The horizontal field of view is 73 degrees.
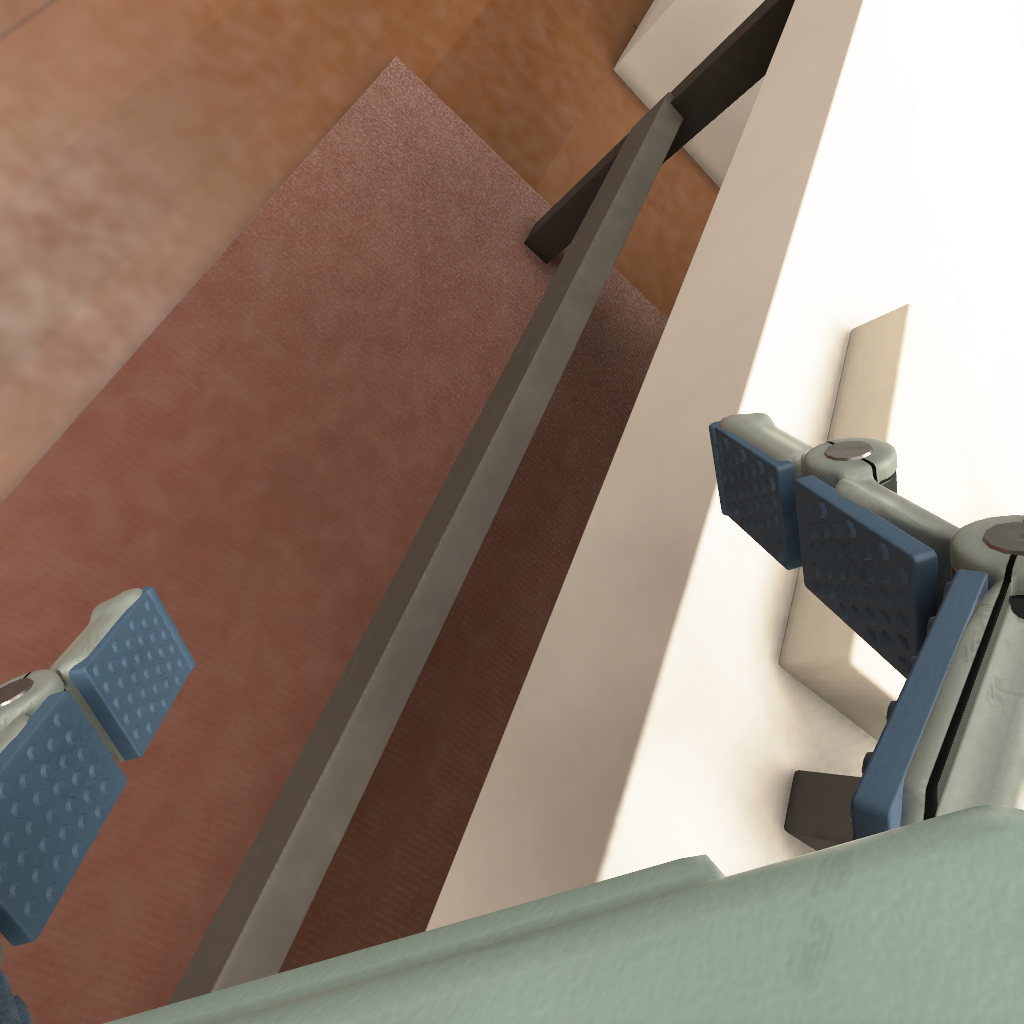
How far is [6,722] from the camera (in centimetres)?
12.4

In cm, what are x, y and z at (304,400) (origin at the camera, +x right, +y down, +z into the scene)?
(-30.4, -16.3, 100.4)

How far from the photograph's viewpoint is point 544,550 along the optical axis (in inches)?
46.60

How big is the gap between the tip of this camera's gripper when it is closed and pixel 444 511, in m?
0.518

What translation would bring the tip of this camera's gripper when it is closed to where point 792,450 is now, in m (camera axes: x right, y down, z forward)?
(0.073, -0.021, -0.033)

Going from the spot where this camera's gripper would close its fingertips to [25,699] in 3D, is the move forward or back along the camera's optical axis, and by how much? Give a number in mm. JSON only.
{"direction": "back", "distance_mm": 43}

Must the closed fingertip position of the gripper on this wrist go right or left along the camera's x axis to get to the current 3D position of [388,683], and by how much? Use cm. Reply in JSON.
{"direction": "left", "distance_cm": 8.9}

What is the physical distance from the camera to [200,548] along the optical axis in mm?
886

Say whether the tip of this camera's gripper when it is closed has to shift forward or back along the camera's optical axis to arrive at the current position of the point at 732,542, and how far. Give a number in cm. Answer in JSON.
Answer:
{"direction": "forward", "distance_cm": 8.4}

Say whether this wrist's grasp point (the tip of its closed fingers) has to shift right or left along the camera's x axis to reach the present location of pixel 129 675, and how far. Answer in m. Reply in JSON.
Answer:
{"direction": "left", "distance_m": 0.065}

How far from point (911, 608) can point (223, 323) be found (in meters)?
1.018

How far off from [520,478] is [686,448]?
0.902m

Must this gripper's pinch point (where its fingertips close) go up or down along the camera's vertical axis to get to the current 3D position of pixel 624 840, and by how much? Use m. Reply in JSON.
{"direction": "down", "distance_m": 0.087}

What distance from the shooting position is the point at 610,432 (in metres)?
1.328

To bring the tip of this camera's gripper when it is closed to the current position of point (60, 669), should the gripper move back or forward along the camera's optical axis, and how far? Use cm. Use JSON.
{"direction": "back", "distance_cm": 3.4}

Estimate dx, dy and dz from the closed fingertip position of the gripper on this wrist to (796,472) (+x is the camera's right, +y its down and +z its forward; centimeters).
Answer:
(7.3, -1.6, -3.4)

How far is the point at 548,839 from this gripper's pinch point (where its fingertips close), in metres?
0.111

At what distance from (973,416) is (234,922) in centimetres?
57.9

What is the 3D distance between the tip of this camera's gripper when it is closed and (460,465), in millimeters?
569

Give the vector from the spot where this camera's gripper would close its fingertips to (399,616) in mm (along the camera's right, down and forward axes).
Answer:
(-84, 84, 441)
